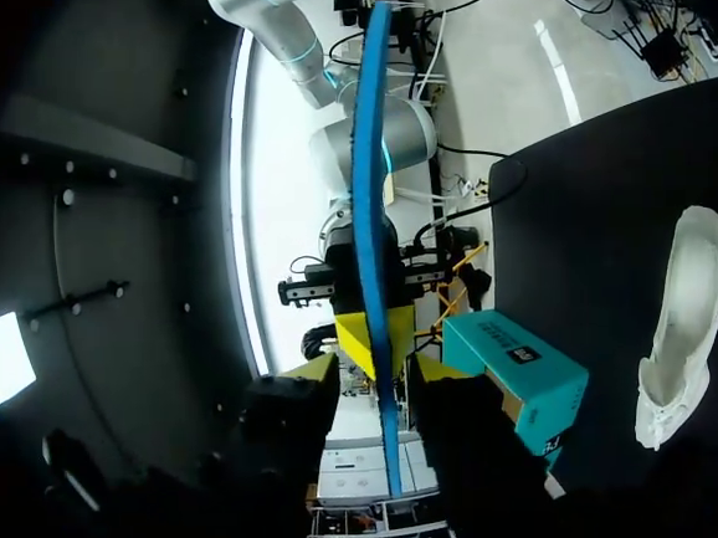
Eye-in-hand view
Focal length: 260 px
Q: Depth to the point at column 455, row 77, please. Report lengths in m. Return JSON.
A: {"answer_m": 1.99}
Q: What's the distance between the point at column 298, row 186 and the point at column 434, row 199, in m? Return JSON.
A: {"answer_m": 1.63}
Q: What is the distance between the point at column 455, row 77 and the point at column 235, row 271, measured point to point, in m? Return JSON.
A: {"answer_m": 3.20}
Q: What's the distance from my viewpoint to the point at column 426, row 269, in m? Return JSON.
A: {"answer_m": 0.21}
Q: What distance is the point at column 298, row 186 from the camera at, in m? Return JSON.
A: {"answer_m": 2.96}
Q: Between the point at column 574, row 257 and the point at column 250, row 300, which is at greater depth? Return JSON.
A: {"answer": "point at column 250, row 300"}
Q: Could you estimate how far the point at column 434, row 199 is from the camera, in m? Return JSON.
A: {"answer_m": 2.98}
Q: please estimate depth for the point at column 235, row 271
Report lengths in m. Return JSON.
A: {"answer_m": 2.81}
